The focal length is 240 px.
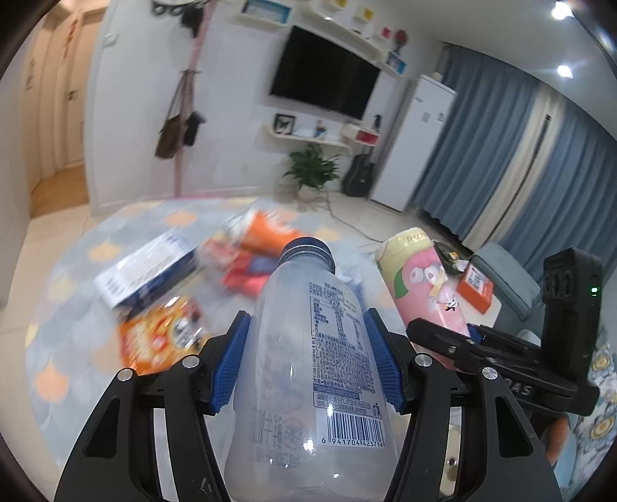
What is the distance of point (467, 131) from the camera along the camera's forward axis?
2044 mm

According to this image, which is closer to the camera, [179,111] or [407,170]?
[179,111]

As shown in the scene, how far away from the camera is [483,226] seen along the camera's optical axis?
2.170 meters

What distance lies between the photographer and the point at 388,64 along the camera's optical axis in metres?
1.756

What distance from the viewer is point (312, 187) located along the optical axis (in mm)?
2086

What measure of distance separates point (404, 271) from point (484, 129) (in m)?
2.968

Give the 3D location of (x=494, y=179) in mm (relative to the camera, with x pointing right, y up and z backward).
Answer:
(2071, 849, -1945)

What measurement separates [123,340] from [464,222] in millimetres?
3026

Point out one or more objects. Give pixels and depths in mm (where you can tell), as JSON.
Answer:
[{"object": "clear bottle", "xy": [308, 347]}, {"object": "box", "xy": [146, 270], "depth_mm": 226}, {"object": "rug", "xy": [69, 347]}]

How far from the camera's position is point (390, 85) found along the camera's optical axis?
2.003 meters

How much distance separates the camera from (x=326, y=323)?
3.77 inches

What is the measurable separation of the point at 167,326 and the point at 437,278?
26.6 cm

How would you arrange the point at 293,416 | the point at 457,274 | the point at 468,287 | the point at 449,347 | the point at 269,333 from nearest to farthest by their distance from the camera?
the point at 293,416
the point at 269,333
the point at 449,347
the point at 468,287
the point at 457,274

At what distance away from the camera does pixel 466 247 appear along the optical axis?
2.506 m

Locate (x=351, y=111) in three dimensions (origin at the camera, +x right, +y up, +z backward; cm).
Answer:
(41.2, 137.6, -194.6)

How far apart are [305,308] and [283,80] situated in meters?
1.868

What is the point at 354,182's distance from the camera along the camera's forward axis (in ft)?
8.534

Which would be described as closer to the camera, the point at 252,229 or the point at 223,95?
the point at 252,229
